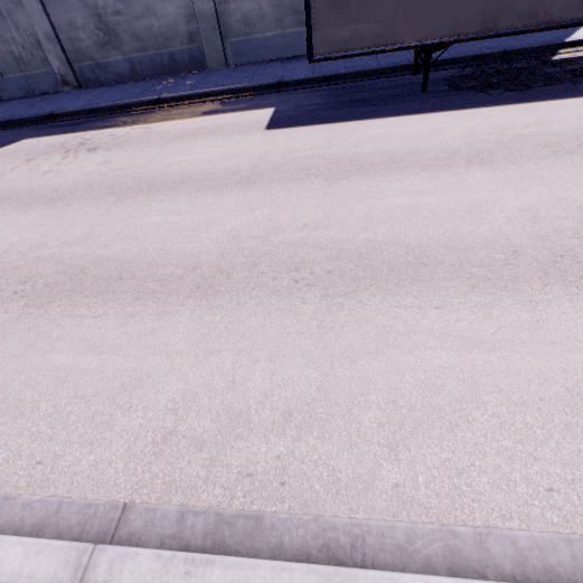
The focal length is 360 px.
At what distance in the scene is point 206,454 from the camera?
3559mm

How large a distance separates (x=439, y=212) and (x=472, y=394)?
12.3 ft

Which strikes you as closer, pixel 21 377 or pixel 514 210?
pixel 21 377

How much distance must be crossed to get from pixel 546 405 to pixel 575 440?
1.23 ft

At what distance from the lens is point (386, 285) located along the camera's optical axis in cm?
520

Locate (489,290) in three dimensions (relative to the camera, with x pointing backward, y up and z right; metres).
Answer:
(-4.91, -0.01, 2.64)

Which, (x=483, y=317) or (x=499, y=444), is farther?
(x=483, y=317)

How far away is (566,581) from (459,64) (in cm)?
1534

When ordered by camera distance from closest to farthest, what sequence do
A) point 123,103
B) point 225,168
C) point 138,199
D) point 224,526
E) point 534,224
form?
1. point 224,526
2. point 534,224
3. point 138,199
4. point 225,168
5. point 123,103

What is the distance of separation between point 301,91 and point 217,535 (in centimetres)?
1451

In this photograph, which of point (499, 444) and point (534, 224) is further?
point (534, 224)

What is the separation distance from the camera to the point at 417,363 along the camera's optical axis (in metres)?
4.14

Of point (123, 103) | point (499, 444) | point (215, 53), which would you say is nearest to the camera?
point (499, 444)

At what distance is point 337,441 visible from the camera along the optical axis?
3.53m

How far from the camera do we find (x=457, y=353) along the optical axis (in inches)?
165

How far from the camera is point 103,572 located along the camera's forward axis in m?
2.61

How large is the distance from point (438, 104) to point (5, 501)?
12.6m

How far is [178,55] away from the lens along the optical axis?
18.0m

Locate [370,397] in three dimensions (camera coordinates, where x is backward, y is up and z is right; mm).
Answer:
(-3866, -1173, 859)

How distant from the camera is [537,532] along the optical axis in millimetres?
2751

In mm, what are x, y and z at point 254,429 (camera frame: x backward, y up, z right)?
(-3722, -1484, -399)

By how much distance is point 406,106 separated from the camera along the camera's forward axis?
1097 centimetres

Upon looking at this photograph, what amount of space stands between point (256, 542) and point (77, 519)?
173cm
